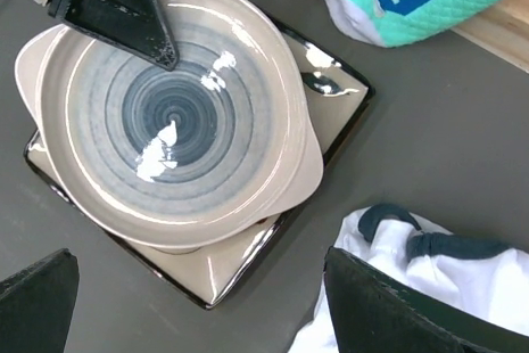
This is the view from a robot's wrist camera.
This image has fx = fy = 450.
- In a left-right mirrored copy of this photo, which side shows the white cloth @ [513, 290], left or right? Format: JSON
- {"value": "left"}
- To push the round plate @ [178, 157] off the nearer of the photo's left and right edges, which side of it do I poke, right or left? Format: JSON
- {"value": "right"}
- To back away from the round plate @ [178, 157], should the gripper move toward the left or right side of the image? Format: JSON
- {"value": "right"}
